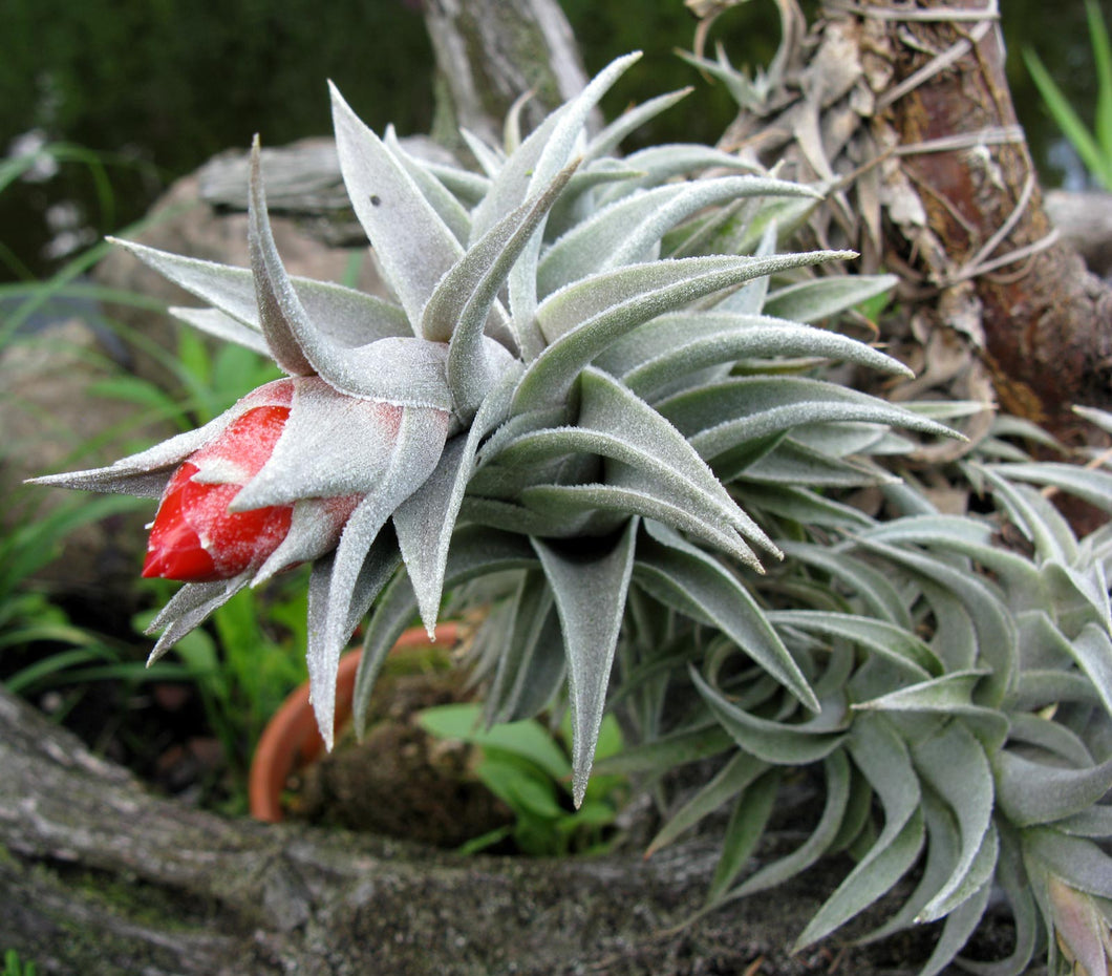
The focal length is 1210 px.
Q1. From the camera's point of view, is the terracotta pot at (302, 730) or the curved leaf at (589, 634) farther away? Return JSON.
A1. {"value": "terracotta pot"}

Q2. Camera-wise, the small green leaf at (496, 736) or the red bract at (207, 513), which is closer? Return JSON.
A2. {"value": "red bract"}

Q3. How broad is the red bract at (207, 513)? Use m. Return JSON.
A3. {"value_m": 0.021}

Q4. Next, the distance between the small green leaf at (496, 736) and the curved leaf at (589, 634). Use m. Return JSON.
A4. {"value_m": 0.153}

